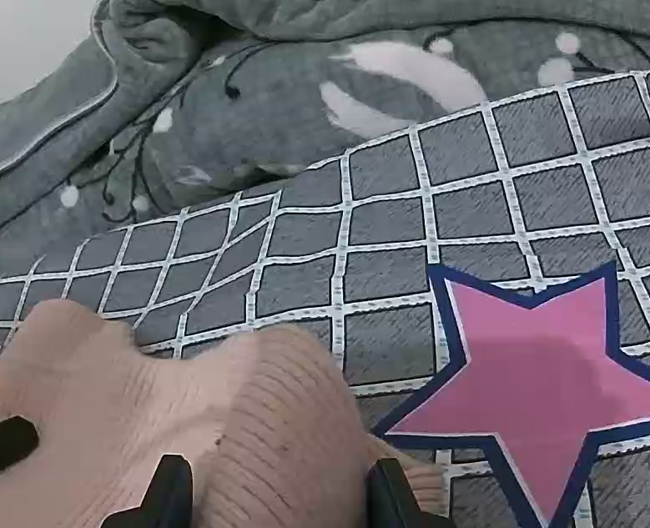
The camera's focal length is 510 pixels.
In camera coordinates, the surface at (130, 513) has a depth of 8cm.
Relative to the camera, the surface at (451, 483) sits at a depth of 15cm.
Seen from the camera, the surface at (385, 32) lies at a depth of 30cm.
